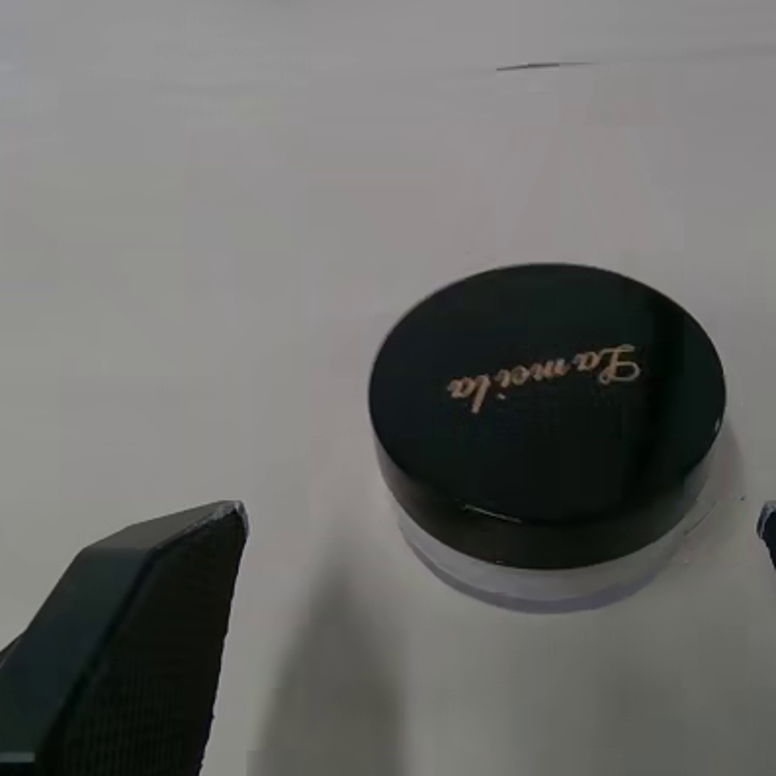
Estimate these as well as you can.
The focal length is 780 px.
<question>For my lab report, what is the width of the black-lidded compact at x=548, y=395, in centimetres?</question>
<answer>4.8 cm</answer>
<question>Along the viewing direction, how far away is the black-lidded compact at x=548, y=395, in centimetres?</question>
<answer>11.2 cm</answer>
